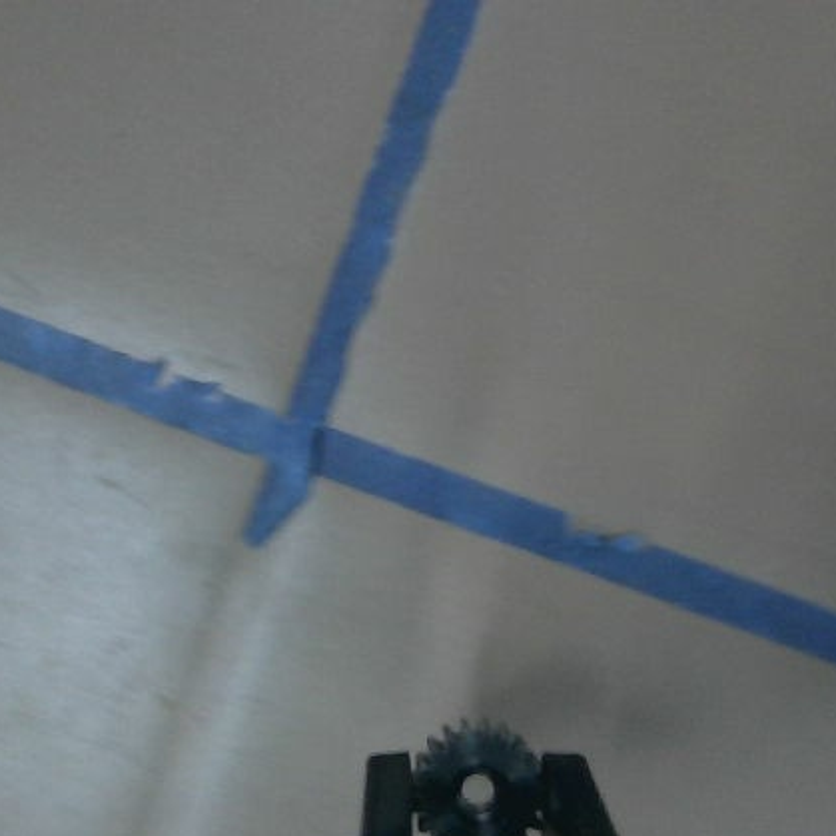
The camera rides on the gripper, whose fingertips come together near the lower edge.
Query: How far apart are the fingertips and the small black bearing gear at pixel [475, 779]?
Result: 0.8 centimeters, roughly.
